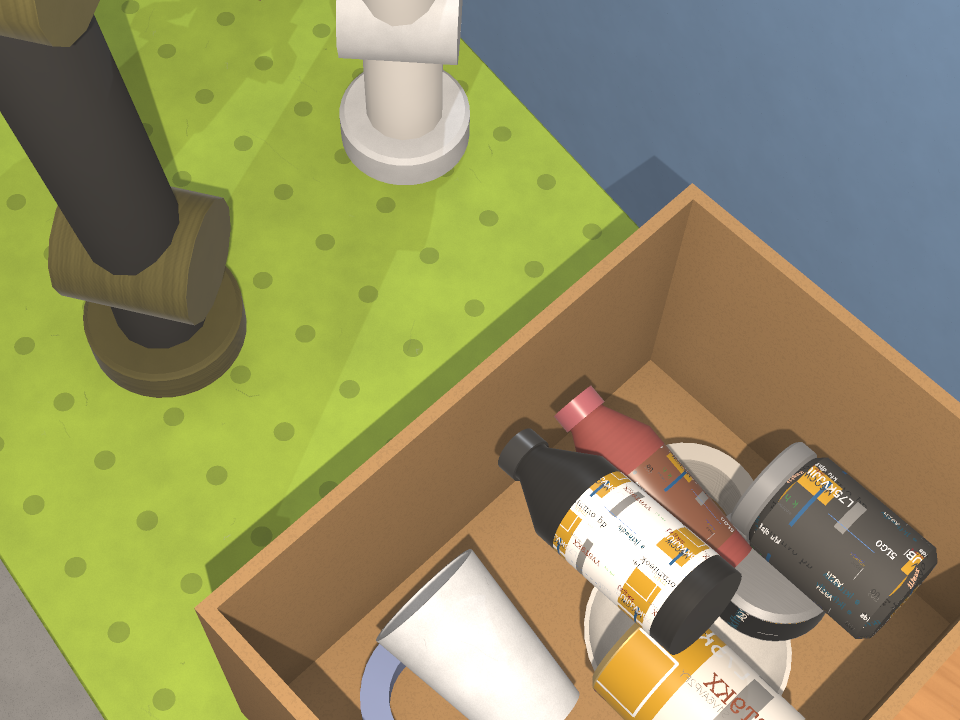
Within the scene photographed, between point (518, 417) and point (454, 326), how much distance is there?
0.18 m

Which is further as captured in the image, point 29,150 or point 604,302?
point 604,302

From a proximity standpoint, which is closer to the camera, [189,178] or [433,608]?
[433,608]

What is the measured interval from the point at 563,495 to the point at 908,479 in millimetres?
248

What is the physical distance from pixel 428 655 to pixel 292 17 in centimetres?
60.7

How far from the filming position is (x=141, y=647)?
1.03 meters

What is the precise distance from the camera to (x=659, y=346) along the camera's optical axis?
111.3 centimetres

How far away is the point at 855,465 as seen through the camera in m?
1.01

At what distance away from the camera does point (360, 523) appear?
899 mm

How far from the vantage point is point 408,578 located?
105.6 centimetres

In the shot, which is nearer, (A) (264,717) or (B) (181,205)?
(A) (264,717)

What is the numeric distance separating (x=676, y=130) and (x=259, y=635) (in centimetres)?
93.7

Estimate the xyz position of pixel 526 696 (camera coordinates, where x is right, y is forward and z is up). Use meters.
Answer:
(0.028, 0.928, -0.206)

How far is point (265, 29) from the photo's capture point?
1280mm

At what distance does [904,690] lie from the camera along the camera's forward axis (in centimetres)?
80.6

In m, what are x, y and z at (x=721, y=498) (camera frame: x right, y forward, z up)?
(0.171, 1.076, -0.098)

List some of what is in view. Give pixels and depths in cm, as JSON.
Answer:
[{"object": "jar", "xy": [833, 540], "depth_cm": 89.4}, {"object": "cup", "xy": [477, 648], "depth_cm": 92.3}]

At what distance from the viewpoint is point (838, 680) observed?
1029mm
